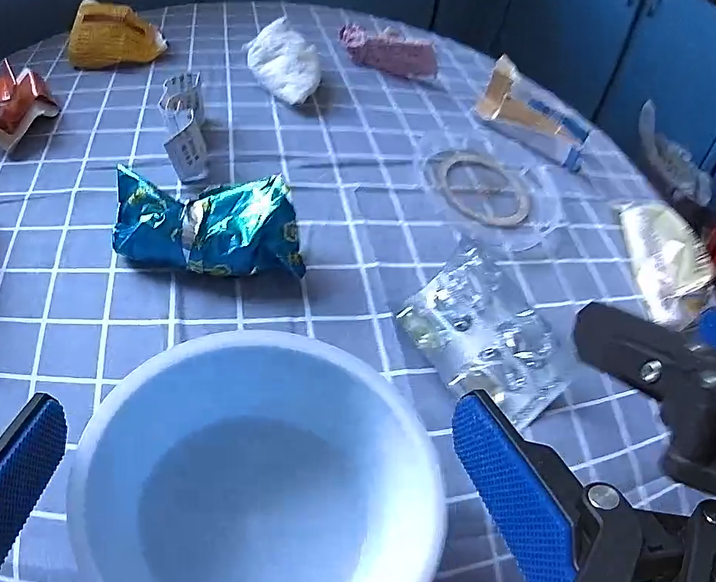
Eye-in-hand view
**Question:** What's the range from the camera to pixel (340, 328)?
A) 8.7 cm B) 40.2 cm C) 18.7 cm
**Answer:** C) 18.7 cm

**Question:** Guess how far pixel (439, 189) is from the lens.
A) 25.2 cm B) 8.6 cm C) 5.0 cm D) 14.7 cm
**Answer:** A) 25.2 cm

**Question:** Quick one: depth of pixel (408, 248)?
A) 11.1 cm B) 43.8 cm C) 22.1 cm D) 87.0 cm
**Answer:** C) 22.1 cm

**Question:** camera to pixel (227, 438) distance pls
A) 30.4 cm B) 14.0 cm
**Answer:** B) 14.0 cm

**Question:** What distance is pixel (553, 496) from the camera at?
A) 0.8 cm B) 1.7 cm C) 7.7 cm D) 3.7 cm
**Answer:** C) 7.7 cm

